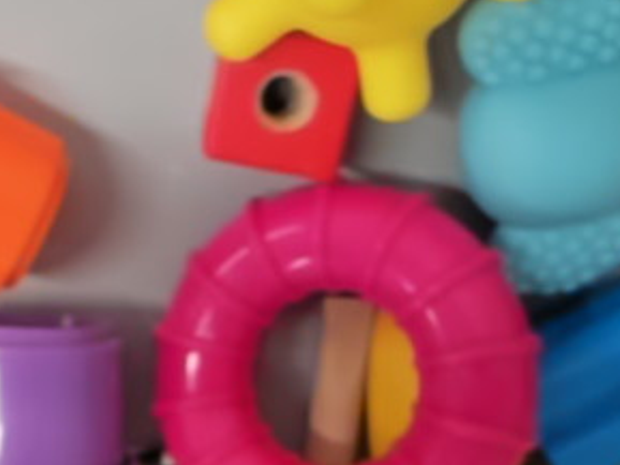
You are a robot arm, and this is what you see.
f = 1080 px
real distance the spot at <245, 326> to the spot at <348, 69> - 65 mm
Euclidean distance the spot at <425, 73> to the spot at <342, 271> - 47 mm
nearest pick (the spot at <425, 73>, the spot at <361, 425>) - The spot at <425, 73>
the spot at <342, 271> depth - 250 mm
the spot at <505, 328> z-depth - 240 mm
